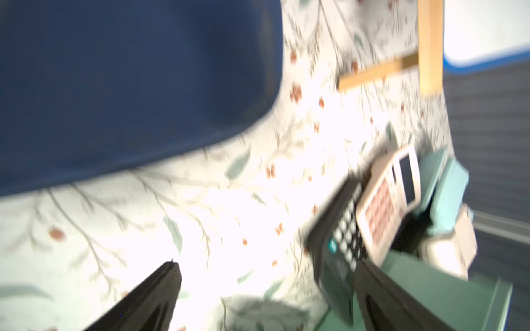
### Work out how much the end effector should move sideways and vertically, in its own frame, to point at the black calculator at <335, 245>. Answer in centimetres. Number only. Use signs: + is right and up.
8.3, -8.8

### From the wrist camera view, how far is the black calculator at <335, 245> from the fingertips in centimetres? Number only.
15.2

